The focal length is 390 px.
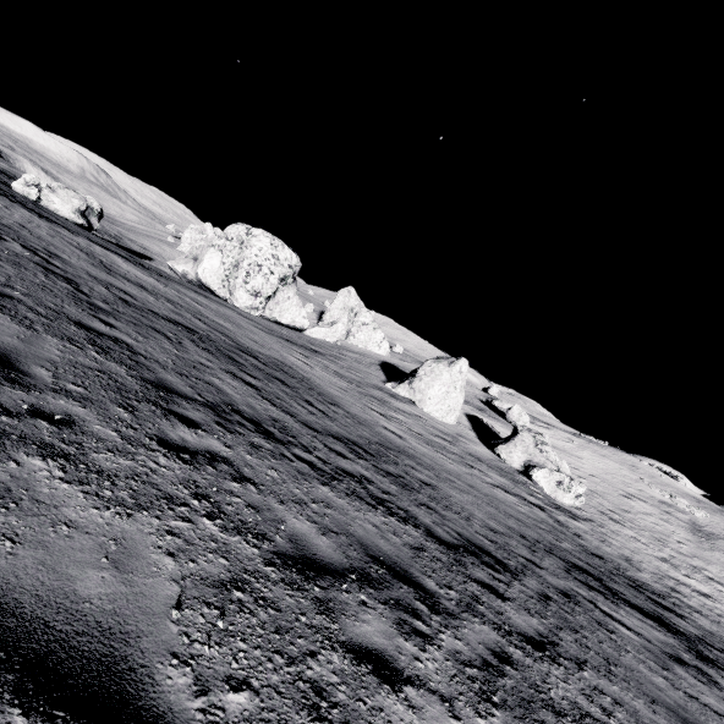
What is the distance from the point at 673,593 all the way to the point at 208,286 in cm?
3708

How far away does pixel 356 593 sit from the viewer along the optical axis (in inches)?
167

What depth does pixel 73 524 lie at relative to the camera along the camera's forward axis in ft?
9.49

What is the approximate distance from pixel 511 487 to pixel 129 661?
781 inches

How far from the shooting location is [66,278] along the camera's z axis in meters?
10.1

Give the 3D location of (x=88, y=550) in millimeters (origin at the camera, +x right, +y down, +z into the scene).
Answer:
(-1948, 1347, 2751)

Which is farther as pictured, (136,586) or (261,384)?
(261,384)

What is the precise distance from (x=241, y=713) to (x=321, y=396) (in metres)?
12.9

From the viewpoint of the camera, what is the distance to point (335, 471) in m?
7.82

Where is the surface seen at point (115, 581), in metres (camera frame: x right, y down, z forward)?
(-1.69, 1.51, 2.65)

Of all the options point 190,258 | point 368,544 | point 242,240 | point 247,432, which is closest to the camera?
point 368,544

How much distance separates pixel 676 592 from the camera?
18.0 meters

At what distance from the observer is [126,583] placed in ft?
8.82

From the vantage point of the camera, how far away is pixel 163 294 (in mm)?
17168

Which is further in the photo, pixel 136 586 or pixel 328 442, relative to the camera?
pixel 328 442

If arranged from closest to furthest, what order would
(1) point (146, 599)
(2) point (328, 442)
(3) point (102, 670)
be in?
(3) point (102, 670) → (1) point (146, 599) → (2) point (328, 442)

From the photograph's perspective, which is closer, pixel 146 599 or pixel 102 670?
pixel 102 670

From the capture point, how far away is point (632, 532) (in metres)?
25.1

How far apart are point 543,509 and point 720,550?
22335 millimetres

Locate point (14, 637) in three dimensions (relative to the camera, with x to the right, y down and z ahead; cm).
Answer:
(-182, 144, 201)

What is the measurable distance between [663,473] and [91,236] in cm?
6321

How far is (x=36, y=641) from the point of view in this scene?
2.05 meters

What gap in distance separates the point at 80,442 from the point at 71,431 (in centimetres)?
20
